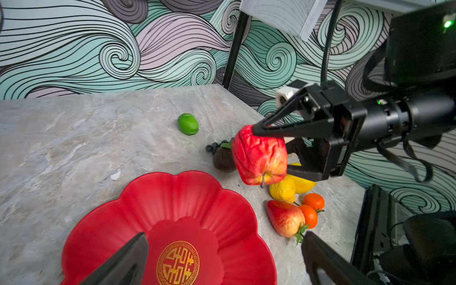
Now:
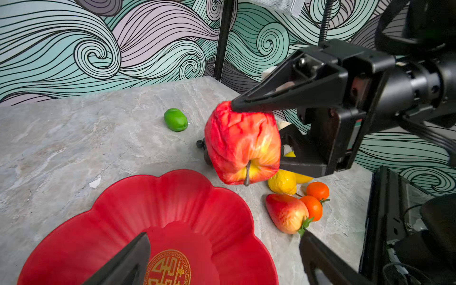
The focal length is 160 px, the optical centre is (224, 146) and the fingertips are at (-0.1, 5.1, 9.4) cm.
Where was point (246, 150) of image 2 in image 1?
[263, 165]
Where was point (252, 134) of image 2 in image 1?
[267, 154]
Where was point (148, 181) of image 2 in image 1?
[166, 178]
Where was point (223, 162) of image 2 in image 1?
[247, 172]
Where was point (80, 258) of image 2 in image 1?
[106, 240]
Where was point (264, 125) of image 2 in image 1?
[276, 148]
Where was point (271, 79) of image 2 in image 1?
[283, 110]
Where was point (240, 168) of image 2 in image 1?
[258, 176]
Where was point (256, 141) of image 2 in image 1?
[270, 159]
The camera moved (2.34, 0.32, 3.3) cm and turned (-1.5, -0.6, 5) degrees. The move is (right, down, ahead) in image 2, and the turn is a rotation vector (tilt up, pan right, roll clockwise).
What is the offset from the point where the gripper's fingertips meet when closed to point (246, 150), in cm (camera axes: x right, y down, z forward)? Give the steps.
In image 1: (263, 165)
Lens distortion: small
Corrected for the turn = (263, 165) rotated by (1.5, 0.6, -5) degrees = (266, 157)
Parallax in x = 266 - 246 = 20 px
Pixels from centre = 266 - 224 = 42 px
Depth = (focal length × move right - pixels from centre × move ahead) / parallax = (160 × 2.34 - 42 × 3.3) / 20 = (374.4 - 138.6) / 20 = 235.8 / 20 = 11.8 cm
Right of the camera = (x - centre x) × depth / focal length = (246 - 224) × 11.8 / 160 = 1.6 cm
Down from the camera = (y - centre y) × depth / focal length = (150 - 146) × 11.8 / 160 = 0.3 cm
Offset = (right, down, depth) - fingertips = (1.6, 0.3, 11.8) - (-0.1, 5.1, 9.4) = (1.7, -4.8, 2.4) cm
Between the fingers? no
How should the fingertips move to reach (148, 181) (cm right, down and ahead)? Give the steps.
In image 1: (166, 178)
Lens distortion: small
Corrected for the turn = (166, 178) rotated by (1.5, 0.6, -5) degrees = (171, 178)
Parallax in x = 171 - 148 = 23 px
Pixels from centre = 171 - 224 = -53 px
Depth = (focal length × move right - pixels from centre × move ahead) / parallax = (160 × 2.34 - (-53) × 3.3) / 23 = (374.4 - (-174.9)) / 23 = 549.3 / 23 = 23.9 cm
Right of the camera ≈ -11.3 cm
Down from the camera ≈ 4.9 cm
Offset = (right, down, depth) - fingertips = (-11.3, 4.9, 23.9) - (-0.1, 5.1, 9.4) = (-11.2, -0.2, 14.5) cm
Between the fingers? no
